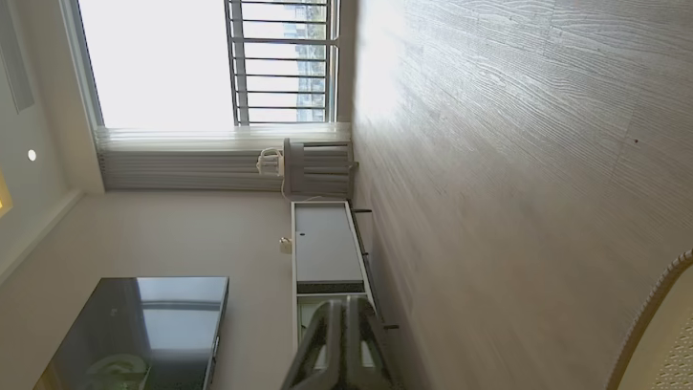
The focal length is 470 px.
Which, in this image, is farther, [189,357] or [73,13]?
[73,13]

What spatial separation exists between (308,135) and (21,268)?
2.19 m

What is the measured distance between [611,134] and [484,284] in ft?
1.97

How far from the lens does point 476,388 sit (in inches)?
51.36

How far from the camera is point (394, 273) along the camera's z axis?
2357 millimetres

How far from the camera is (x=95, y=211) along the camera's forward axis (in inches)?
147.05

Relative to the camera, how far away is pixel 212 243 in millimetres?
3193

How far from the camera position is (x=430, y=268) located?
1.74 meters

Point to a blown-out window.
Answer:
[160,28]

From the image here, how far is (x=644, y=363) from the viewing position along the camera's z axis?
0.45 m

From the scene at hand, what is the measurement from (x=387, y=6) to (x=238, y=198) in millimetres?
1954

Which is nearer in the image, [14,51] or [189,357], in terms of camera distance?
[189,357]

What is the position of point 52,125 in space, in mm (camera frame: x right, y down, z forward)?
(-2402, -562, 3847)

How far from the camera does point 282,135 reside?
373.5 cm

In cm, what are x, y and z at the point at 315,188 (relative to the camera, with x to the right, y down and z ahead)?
(-22.9, -4.1, 354.6)

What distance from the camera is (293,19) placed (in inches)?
151.13

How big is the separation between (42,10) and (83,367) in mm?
2788

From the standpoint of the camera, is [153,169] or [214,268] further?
[153,169]
